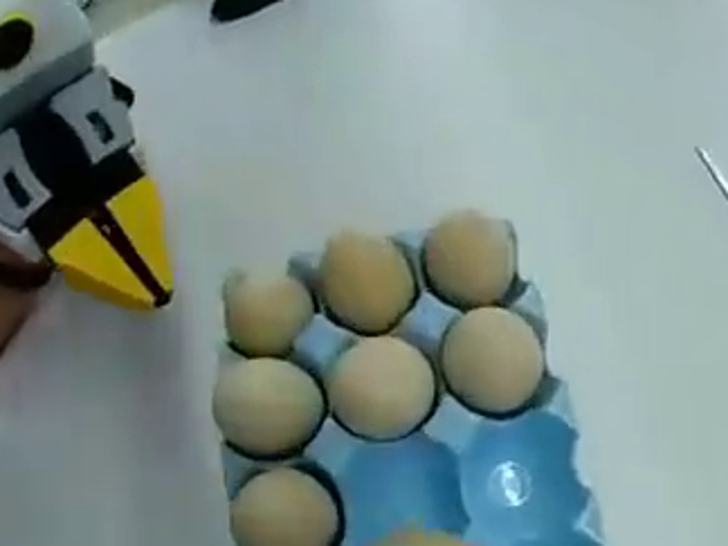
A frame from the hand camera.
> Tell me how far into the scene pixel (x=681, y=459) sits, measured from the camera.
176 mm
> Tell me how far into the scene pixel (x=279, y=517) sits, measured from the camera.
150 mm
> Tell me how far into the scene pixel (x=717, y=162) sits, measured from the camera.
268 mm
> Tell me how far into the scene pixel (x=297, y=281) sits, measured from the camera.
218 mm
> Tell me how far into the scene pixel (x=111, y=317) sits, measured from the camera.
280 mm
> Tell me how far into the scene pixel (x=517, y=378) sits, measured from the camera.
169 mm
